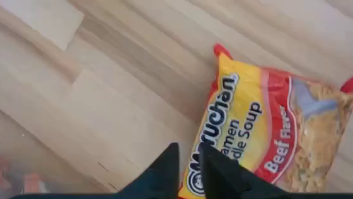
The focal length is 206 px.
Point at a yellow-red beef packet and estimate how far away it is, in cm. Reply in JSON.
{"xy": [274, 132], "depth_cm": 14.5}
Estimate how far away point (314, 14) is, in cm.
16.9
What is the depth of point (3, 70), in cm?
21.3
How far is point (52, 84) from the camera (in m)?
0.206
